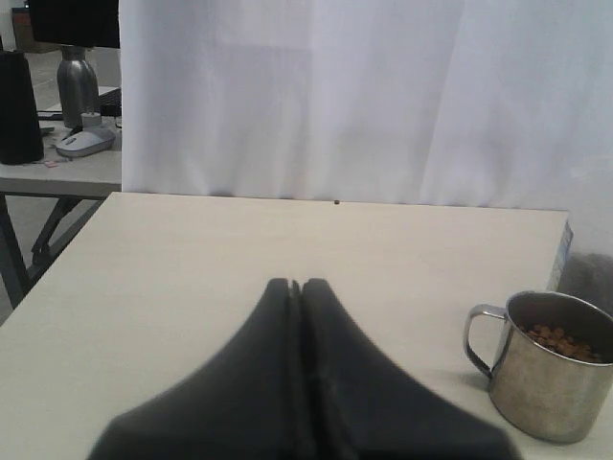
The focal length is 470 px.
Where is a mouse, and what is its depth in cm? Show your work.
Pixel: (85, 142)
Edge pixels: (57, 152), (114, 133)
Apparent span = sqrt((114 - 57)**2 + (152 - 133)**2) = 60 px
Physical span ~ 11.4 cm
Depth = focal length * physical span / apparent span = 470 * 11.4 / 60 = 89.3 cm
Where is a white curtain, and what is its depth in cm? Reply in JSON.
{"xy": [334, 95], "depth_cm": 62.4}
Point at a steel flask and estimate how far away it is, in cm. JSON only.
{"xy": [79, 81], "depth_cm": 92.7}
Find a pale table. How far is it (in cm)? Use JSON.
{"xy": [192, 248], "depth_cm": 55.2}
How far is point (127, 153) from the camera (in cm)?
65.4
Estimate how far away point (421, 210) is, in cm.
68.2
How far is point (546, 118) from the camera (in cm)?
64.6
